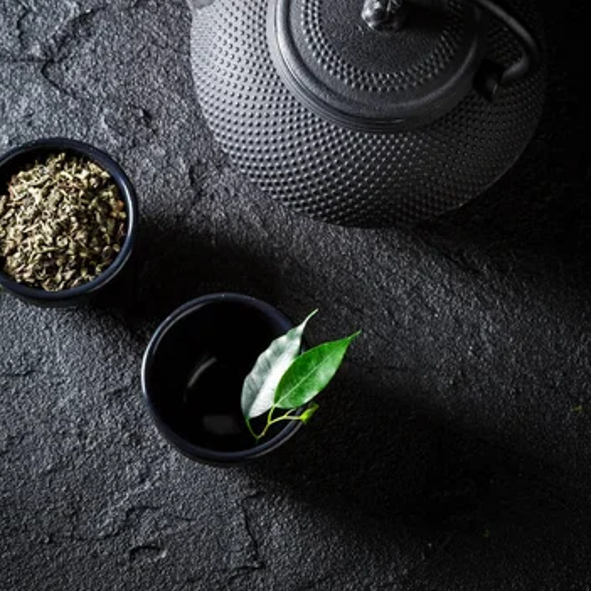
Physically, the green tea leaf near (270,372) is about 5.5 centimetres in length.
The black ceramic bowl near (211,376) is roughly 7.8 centimetres across.
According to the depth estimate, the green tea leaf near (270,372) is 72.2 centimetres from the camera.
